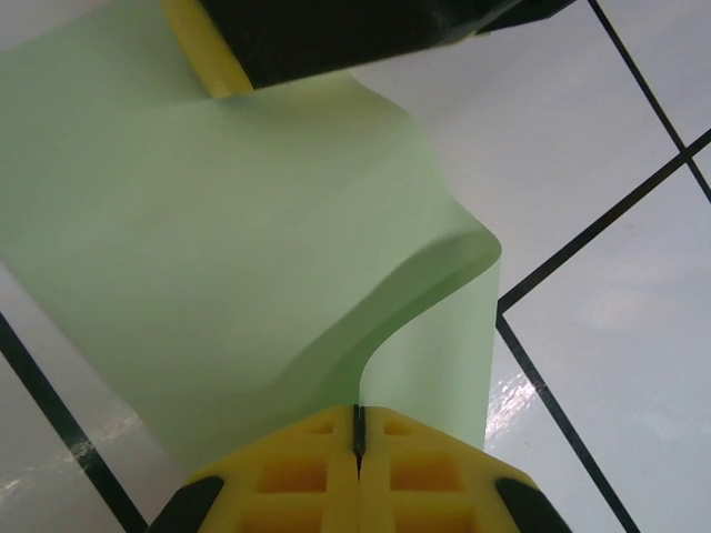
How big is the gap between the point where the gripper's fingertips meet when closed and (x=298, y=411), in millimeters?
19

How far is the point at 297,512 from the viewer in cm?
5.8

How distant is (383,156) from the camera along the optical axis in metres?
0.121

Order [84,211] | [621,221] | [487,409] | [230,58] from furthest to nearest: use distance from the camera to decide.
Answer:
[621,221]
[487,409]
[84,211]
[230,58]

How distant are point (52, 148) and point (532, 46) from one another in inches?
5.54

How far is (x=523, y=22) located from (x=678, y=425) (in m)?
0.130

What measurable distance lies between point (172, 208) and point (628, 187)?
0.141 metres

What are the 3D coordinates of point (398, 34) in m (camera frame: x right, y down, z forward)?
(0.006, -0.033, 0.061)

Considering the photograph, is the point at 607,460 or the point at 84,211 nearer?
the point at 84,211

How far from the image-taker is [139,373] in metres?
0.097

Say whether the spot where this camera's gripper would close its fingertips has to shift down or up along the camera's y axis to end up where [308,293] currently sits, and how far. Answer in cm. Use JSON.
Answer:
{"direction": "up", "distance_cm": 2.8}

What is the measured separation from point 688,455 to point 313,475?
13.1 centimetres

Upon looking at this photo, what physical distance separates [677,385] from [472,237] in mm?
85

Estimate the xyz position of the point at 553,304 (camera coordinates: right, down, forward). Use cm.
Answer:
(6.0, 1.1, 13.0)

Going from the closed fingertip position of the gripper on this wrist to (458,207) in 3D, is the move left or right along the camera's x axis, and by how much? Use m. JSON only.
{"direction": "right", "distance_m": 0.028}

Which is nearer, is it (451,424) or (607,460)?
(451,424)

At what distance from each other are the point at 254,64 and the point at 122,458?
0.084 m

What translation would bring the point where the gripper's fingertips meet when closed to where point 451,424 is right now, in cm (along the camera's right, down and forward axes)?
(2.1, 0.2, 0.8)

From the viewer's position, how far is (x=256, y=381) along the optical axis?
0.103m

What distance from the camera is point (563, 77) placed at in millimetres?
143

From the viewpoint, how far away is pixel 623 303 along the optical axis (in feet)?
0.451

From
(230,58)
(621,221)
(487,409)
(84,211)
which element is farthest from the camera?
(621,221)

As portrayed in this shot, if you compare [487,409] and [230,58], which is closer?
[230,58]

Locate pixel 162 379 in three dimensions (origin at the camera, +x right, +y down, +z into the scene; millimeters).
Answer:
(-43, 25, 98)

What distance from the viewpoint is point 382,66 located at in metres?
0.125

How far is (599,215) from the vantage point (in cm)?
14.0

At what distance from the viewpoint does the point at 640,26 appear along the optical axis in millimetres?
157
